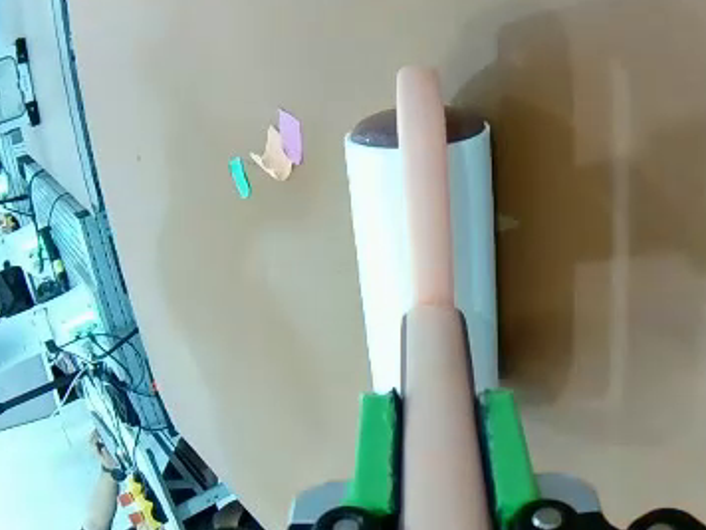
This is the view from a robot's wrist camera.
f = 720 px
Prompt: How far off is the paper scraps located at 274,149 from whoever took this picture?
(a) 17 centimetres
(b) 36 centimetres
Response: b

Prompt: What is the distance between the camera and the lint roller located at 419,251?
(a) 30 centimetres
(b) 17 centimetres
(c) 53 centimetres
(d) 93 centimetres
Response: b

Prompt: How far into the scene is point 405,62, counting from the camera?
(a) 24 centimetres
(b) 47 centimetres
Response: a

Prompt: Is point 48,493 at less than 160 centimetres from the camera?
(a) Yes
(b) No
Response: b

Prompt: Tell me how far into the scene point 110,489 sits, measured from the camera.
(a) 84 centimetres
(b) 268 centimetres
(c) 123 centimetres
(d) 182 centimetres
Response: b

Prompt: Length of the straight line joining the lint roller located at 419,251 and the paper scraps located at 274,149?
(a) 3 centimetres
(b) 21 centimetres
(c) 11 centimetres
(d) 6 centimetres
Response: b

